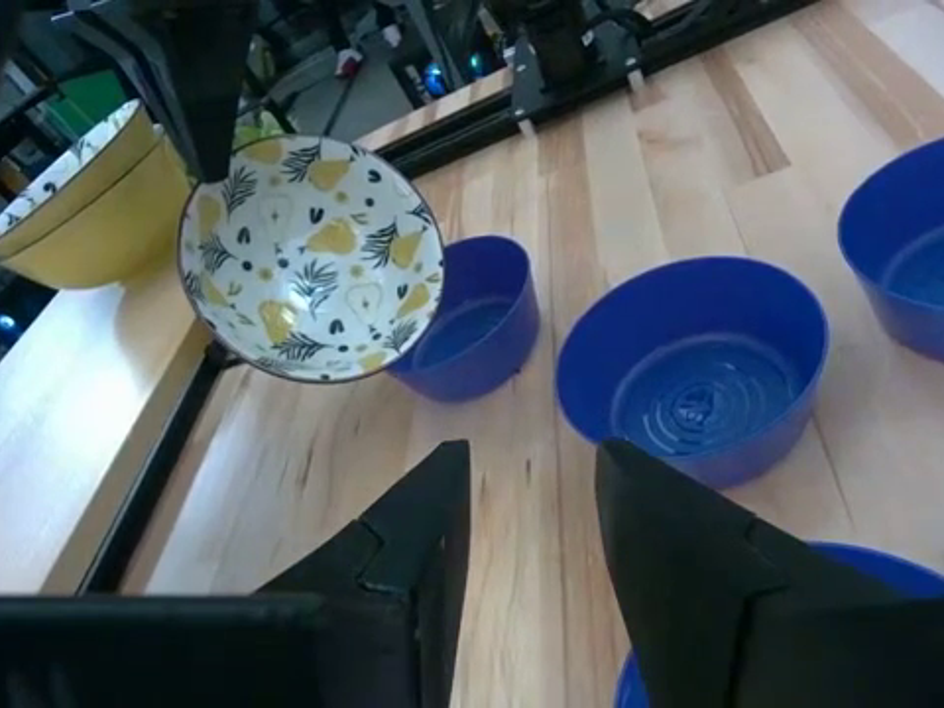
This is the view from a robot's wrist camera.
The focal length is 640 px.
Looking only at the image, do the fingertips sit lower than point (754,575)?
No.
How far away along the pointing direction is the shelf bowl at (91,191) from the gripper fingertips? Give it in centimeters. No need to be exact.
23cm.
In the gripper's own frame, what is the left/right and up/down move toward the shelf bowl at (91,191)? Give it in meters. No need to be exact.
0.21m to the left and 0.03m up.
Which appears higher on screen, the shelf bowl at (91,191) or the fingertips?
The shelf bowl at (91,191).
